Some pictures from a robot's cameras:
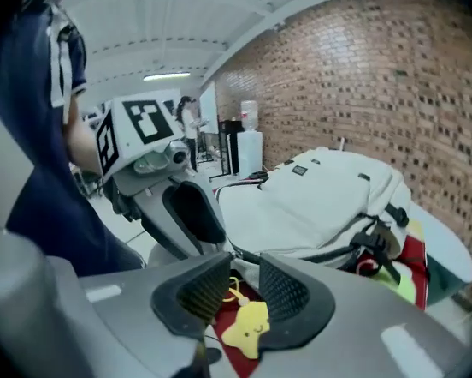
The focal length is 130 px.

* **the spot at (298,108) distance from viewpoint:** 127.7 centimeters
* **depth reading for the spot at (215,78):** 283.4 centimeters
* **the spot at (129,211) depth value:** 12.3 centimeters
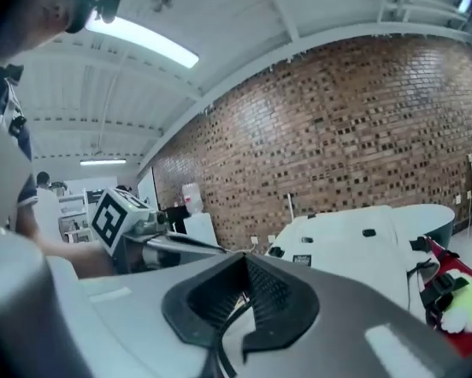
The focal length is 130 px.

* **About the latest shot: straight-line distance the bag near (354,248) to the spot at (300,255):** 12.0 centimeters
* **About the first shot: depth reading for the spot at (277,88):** 141.6 centimeters
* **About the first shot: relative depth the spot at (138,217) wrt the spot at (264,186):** -24.7 centimeters
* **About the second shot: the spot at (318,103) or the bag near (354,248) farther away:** The spot at (318,103)
